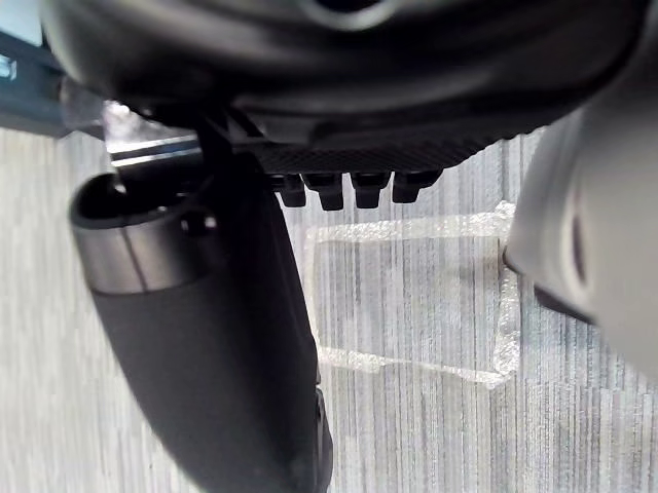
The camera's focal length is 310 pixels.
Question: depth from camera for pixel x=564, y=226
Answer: 6.8 inches.

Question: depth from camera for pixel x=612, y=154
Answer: 4.9 inches.

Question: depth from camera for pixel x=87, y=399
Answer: 49.4 inches.

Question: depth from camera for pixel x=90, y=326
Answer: 49.4 inches.

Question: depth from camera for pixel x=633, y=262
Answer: 5.5 inches.

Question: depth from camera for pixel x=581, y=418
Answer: 18.5 inches.

